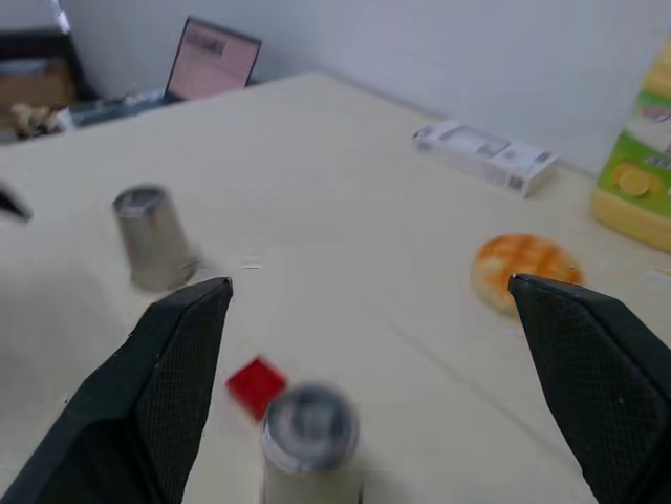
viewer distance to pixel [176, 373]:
7 cm
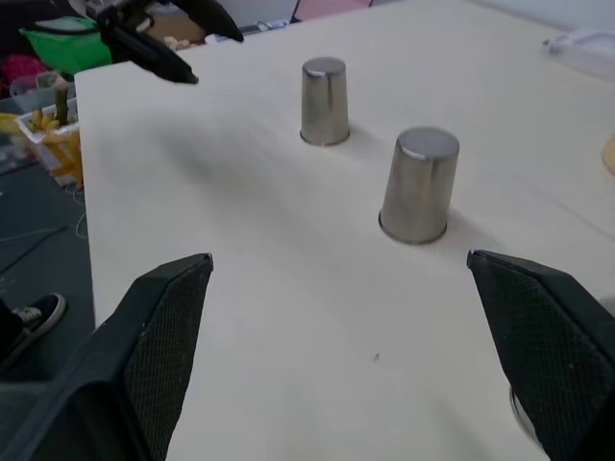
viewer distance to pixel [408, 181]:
28 cm
